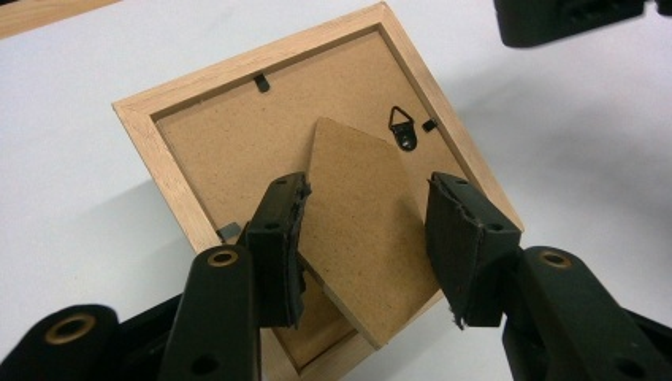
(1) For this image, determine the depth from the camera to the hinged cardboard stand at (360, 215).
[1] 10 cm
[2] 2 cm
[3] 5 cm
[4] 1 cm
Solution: [1] 10 cm
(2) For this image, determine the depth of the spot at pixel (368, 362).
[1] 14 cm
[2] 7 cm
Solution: [1] 14 cm
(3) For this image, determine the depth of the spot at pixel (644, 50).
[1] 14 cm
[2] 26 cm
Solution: [2] 26 cm
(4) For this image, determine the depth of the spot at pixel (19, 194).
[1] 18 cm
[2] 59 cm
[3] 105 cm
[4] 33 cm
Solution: [1] 18 cm
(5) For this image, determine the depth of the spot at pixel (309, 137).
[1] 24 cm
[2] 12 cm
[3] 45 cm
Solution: [2] 12 cm
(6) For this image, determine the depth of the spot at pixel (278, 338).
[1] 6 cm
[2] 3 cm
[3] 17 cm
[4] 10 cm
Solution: [4] 10 cm
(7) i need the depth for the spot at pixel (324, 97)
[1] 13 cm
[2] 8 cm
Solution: [1] 13 cm
